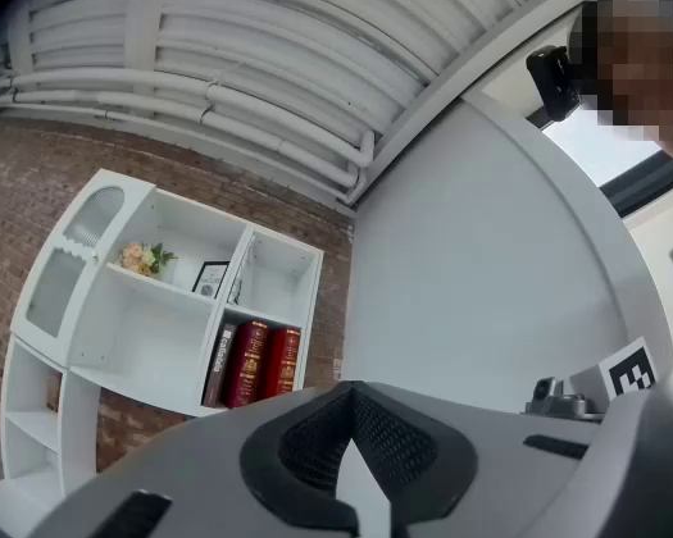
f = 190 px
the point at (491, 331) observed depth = 41.0 cm
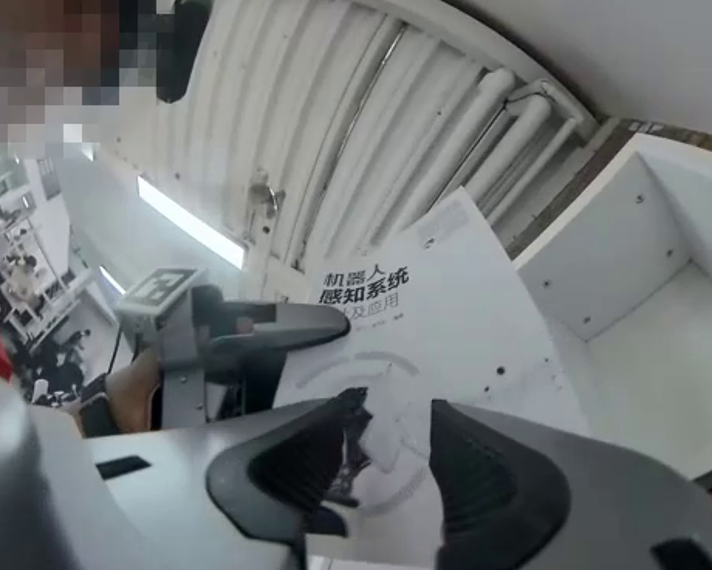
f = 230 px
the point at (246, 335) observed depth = 15.7 cm
